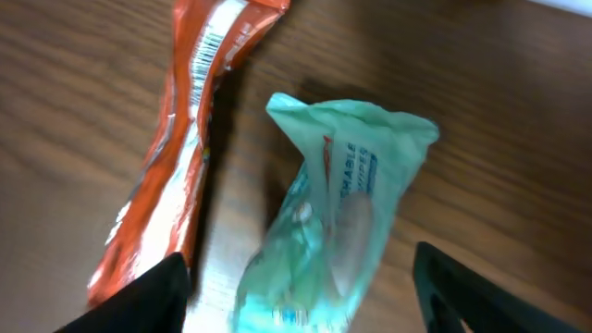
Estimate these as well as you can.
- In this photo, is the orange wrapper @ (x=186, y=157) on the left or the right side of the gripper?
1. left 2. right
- 1. left
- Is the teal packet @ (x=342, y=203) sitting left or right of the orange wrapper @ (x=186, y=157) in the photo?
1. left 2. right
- 2. right
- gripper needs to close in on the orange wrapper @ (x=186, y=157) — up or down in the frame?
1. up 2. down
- 1. up
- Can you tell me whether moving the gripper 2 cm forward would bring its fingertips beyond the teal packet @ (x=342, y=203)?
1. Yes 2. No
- 2. No
